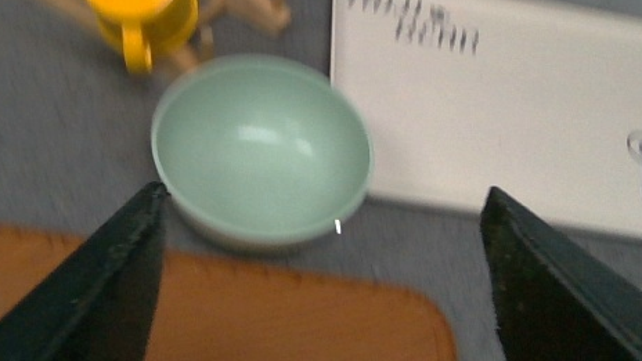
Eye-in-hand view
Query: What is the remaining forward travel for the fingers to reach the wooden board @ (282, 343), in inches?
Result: Approx. 4.6 inches
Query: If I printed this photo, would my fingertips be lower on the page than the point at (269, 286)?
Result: No
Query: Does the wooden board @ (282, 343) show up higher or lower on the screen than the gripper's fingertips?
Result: Lower
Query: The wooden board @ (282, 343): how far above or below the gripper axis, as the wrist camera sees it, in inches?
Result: Down: 7.8 inches
